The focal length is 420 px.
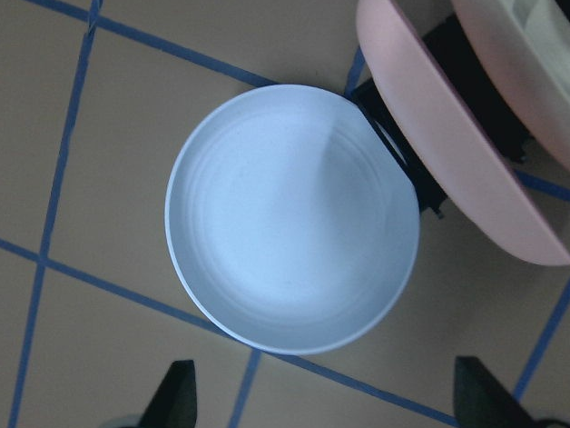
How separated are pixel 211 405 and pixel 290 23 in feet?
1.241

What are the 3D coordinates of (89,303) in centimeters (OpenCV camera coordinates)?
(-20.0, 9.1, 43.3)

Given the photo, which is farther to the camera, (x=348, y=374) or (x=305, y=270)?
(x=348, y=374)

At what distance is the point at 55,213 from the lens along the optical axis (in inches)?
16.42

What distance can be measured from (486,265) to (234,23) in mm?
305

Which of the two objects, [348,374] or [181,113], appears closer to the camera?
[181,113]

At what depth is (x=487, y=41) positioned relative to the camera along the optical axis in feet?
0.651

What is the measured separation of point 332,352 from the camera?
409mm

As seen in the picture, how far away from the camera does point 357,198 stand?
0.356 m

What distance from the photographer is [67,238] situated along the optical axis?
42.1 centimetres

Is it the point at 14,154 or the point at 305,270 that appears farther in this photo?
the point at 14,154

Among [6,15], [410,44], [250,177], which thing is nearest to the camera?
[410,44]

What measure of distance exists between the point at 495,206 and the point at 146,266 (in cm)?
32.6

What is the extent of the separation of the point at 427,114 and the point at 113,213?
321mm

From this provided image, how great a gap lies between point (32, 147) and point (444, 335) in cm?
43.0

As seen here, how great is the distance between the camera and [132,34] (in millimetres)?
372

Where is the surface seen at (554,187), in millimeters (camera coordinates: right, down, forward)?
(227, -22, 352)

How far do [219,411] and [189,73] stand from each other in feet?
1.103

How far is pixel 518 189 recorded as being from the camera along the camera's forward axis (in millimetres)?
182

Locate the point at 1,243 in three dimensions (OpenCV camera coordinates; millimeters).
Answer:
(-290, 31, 432)

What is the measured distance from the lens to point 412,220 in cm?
33.2

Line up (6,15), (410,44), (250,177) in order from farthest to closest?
(6,15) > (250,177) > (410,44)

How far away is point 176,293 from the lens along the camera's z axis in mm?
417
